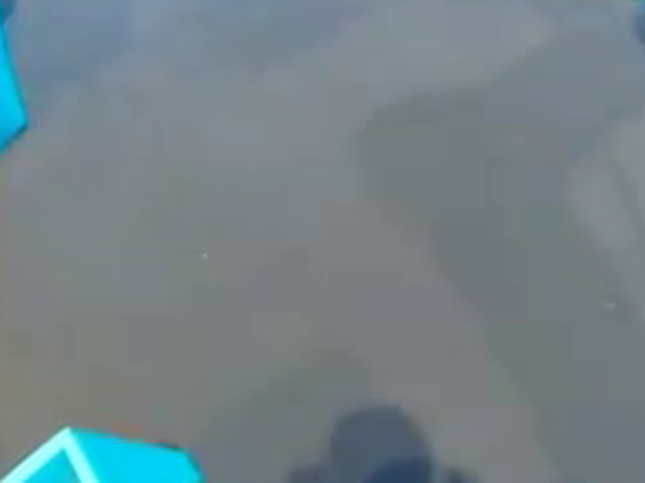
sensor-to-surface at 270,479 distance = 34cm
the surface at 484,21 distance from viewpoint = 50cm
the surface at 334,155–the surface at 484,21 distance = 23cm
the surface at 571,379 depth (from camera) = 33cm
